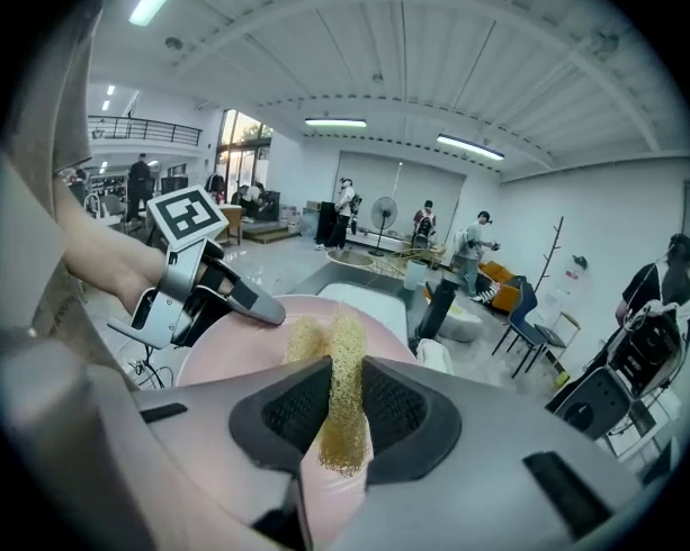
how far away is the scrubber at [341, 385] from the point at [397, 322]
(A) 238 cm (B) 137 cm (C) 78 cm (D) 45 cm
(D)
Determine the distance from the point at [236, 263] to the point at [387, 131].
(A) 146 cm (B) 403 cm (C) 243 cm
(B)
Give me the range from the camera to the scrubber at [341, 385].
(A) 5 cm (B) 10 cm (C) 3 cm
(B)
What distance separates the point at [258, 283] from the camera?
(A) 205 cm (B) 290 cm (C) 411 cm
(A)
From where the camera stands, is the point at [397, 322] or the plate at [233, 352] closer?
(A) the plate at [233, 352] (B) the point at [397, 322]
(A)
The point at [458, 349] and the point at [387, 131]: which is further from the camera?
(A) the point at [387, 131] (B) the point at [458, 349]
(A)
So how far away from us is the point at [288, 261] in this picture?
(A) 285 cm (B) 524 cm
(A)
